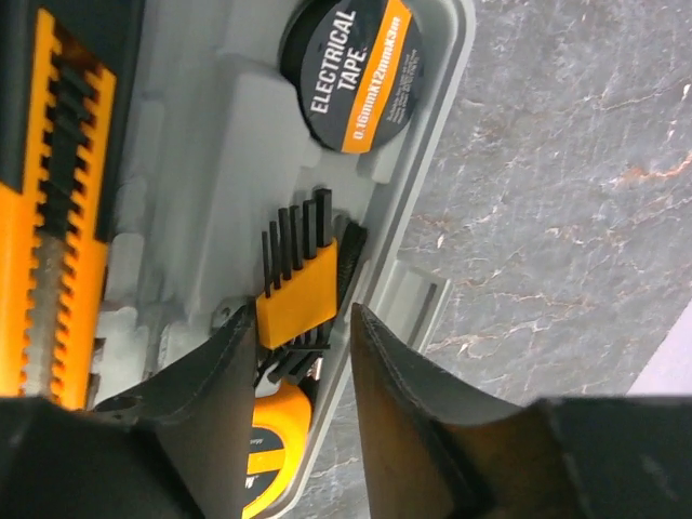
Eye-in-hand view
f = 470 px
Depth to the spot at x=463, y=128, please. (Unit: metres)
Its depth is about 0.186 metres.
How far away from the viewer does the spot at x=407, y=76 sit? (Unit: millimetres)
The spot at x=407, y=76 sits about 136 millimetres away.
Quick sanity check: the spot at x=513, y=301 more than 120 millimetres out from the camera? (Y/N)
Y
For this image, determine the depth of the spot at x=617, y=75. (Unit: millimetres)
228 millimetres.
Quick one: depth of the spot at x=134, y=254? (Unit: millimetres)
Depth: 117 millimetres.
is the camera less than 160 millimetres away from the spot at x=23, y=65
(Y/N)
Y
